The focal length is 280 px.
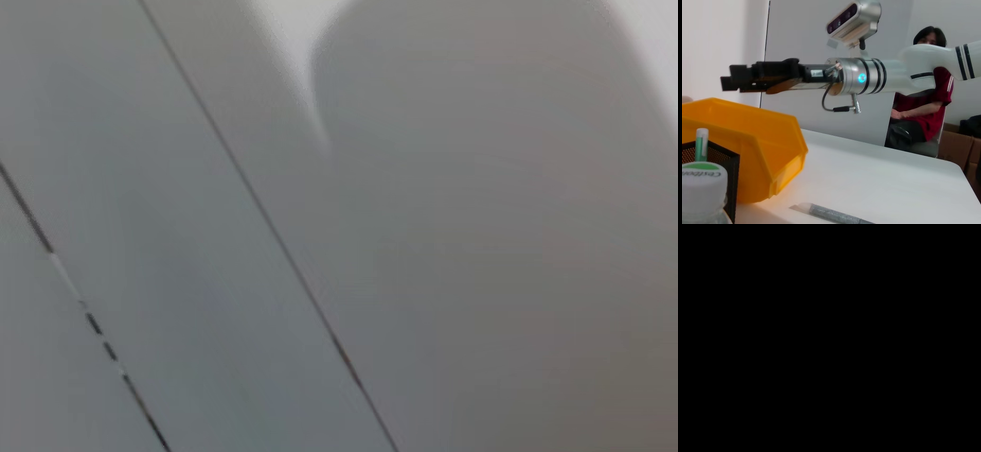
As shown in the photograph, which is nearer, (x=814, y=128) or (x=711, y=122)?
(x=711, y=122)

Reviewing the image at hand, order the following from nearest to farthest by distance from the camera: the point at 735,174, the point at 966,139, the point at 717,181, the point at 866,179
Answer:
the point at 717,181 → the point at 735,174 → the point at 866,179 → the point at 966,139

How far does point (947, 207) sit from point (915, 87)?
253 mm

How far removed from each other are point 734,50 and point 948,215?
580 millimetres

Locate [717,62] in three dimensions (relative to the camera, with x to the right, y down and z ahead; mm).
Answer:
(-244, -113, 634)

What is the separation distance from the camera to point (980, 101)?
272.0 cm

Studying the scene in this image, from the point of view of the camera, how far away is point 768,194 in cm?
42.7

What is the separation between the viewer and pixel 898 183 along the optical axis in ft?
1.97

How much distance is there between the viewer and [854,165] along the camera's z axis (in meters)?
0.65

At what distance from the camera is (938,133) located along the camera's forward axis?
2195mm

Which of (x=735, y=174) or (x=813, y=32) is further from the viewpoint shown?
(x=813, y=32)

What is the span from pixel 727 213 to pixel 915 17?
263.0 cm

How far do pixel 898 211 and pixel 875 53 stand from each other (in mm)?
444

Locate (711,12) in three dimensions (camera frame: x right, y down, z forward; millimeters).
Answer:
(-236, -205, 581)

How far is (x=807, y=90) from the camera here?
846mm

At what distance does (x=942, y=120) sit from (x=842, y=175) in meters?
1.73

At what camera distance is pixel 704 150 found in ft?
1.25

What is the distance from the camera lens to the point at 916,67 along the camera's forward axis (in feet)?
1.42

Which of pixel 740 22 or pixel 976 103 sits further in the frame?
pixel 976 103

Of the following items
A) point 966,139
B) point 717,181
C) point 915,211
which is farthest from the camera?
point 966,139

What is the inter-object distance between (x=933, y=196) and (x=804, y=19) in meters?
0.56

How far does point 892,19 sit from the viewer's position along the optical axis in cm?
75.7

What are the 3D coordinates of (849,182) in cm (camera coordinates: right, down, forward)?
(4.1, 13.9, 57.0)
